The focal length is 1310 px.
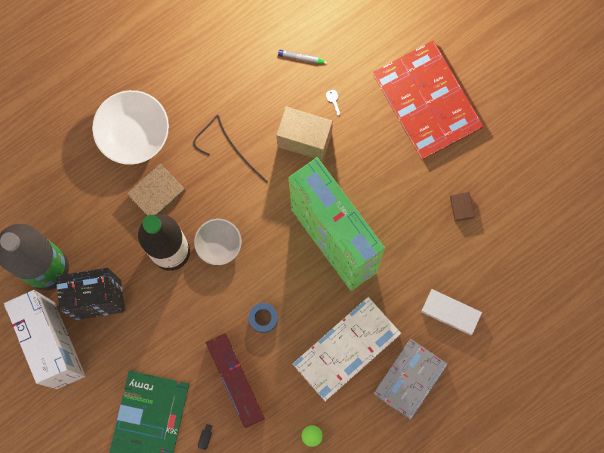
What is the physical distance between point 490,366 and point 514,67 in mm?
591

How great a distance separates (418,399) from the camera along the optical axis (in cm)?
244.1

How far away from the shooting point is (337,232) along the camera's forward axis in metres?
2.21

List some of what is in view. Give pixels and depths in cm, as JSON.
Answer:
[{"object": "box", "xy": [235, 380], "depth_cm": 243.0}]

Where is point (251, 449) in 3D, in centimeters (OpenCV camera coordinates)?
(-9.6, 41.8, 245.1)

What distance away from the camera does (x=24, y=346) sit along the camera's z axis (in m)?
2.30

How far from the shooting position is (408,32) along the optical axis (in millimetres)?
2593

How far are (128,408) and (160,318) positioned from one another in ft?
0.59

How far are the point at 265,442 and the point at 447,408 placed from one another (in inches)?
13.71

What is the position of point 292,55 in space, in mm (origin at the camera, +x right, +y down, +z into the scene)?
(-19, -337, 2573)

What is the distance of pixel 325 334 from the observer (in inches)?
96.40

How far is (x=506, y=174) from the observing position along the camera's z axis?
8.334 ft

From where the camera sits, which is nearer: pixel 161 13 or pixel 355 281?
pixel 355 281

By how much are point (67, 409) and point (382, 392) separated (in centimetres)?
59.4

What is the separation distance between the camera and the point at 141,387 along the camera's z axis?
2463 millimetres

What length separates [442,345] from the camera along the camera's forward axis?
2.48 m

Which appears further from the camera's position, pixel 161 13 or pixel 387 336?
pixel 161 13
